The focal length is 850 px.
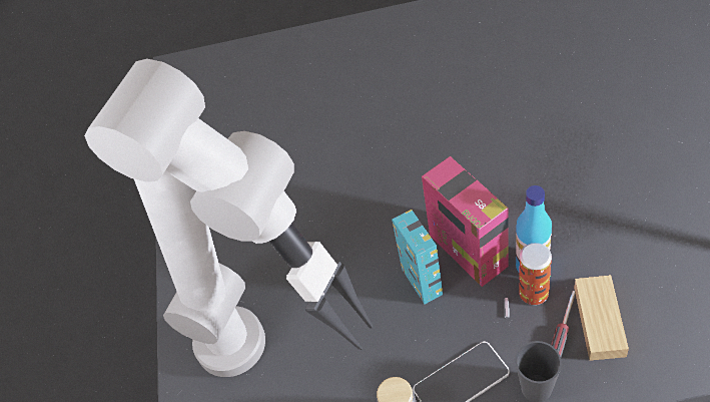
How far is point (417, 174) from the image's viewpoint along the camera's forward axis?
1.73 m

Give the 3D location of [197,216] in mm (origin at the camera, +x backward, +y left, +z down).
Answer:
(-1113, 205, 20)

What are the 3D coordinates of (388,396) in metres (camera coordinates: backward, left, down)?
(-1.357, -0.053, 0.312)

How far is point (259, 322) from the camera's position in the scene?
1556 mm

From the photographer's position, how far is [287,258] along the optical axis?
116.5cm

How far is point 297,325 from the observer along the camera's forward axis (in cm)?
157.3

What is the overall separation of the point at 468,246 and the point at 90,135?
2.427 feet

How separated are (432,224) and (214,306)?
44.5cm

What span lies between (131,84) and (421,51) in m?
1.06

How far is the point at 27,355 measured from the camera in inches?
99.27

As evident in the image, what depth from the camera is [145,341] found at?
8.168 feet

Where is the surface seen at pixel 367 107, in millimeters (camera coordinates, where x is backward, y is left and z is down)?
(-1857, -26, -204)

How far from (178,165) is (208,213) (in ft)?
0.32

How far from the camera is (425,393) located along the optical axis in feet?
4.76

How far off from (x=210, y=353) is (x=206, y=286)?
0.838 ft

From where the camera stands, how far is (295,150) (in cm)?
181.5

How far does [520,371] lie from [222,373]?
0.53 meters

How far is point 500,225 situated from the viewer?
1.44 metres
